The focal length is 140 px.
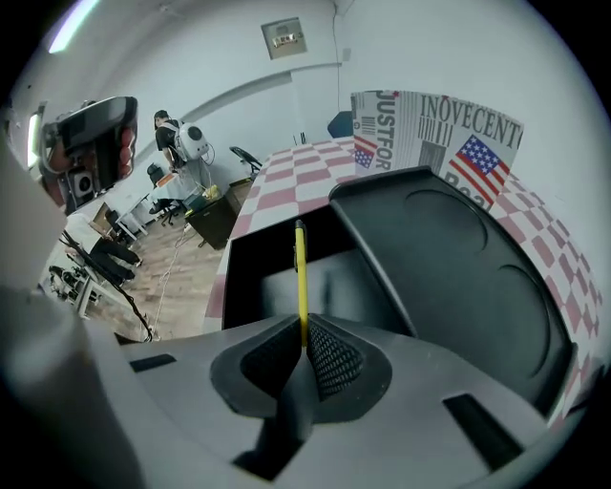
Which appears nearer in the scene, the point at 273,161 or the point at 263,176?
the point at 263,176

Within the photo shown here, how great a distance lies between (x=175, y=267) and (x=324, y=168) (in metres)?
2.157

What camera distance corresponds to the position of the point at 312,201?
0.269 m

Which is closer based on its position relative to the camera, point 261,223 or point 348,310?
point 348,310

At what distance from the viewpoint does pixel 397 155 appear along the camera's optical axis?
0.194 metres

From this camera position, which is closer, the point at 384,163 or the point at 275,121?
the point at 384,163

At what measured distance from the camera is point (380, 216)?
0.111 meters

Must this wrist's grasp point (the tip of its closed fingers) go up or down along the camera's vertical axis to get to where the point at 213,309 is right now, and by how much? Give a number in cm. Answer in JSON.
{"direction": "down", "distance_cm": 3.8}

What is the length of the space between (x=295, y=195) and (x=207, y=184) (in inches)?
95.58

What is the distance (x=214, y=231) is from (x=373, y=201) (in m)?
1.574

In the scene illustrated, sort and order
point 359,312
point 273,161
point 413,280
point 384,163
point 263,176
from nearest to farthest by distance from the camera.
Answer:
1. point 413,280
2. point 359,312
3. point 384,163
4. point 263,176
5. point 273,161

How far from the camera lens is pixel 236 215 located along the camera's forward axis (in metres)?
1.323

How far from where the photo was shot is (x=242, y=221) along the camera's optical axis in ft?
0.932

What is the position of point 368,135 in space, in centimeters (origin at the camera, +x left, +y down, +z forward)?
(-11.4, -19.3, 20.8)

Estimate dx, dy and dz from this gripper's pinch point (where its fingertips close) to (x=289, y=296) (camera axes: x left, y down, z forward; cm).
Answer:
(1.1, 0.9, 5.5)

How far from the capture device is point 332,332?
7.9cm

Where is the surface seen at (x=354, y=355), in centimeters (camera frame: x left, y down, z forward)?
(-2.6, 5.9, 6.2)

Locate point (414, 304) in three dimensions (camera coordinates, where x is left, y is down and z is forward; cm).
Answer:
(-6.2, 3.4, 6.6)

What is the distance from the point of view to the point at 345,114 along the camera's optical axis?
127.1cm

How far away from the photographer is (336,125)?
142.3 cm

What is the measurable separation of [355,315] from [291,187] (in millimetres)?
292

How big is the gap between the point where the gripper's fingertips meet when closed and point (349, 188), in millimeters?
122

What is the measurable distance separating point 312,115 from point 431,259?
2468 mm

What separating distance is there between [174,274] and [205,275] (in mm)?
639

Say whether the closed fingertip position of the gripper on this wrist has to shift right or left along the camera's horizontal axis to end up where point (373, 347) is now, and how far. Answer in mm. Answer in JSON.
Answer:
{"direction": "right", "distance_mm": 44}

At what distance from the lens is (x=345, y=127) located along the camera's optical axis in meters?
1.326

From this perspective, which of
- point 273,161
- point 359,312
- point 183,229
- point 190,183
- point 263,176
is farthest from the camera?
point 183,229
